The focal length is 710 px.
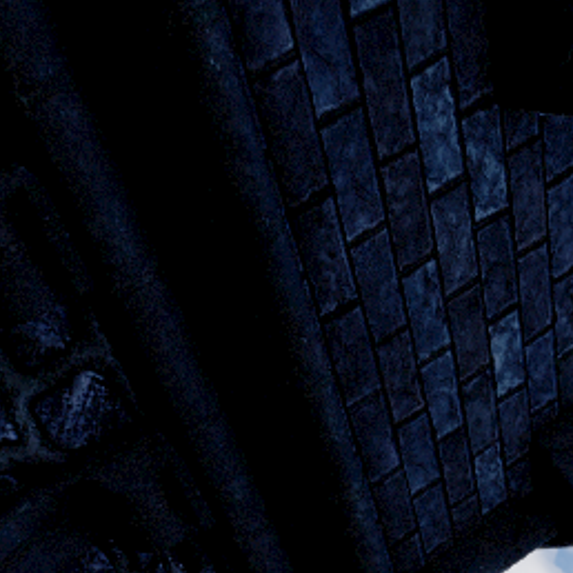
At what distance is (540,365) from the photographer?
2.88 metres

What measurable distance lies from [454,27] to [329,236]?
0.64 m

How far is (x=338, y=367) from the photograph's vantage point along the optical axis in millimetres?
2352

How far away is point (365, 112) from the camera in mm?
2121

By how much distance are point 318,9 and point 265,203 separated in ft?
1.55

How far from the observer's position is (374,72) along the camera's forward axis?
2.10 meters

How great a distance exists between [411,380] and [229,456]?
701 millimetres

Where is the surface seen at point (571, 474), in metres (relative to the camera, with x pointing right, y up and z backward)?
(1.16, -0.78, -2.95)

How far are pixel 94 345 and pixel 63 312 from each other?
0.54 feet

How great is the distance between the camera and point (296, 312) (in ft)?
6.96

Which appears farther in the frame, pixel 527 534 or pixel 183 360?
pixel 527 534

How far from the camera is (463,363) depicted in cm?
265

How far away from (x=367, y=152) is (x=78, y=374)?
1177mm

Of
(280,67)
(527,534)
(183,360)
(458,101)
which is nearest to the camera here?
(280,67)

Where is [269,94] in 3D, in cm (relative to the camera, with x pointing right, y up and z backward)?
(-5, 47, -196)

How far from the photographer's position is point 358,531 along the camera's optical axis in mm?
2572

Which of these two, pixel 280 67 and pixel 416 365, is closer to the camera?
pixel 280 67

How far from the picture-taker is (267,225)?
1988 mm

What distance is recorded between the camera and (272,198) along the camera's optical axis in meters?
1.98

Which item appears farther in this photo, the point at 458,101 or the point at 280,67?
the point at 458,101

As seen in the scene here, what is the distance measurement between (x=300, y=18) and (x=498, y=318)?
1.28m

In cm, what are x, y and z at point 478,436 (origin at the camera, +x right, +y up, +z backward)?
(75, -61, -283)

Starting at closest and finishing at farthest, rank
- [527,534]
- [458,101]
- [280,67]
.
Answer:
[280,67]
[458,101]
[527,534]
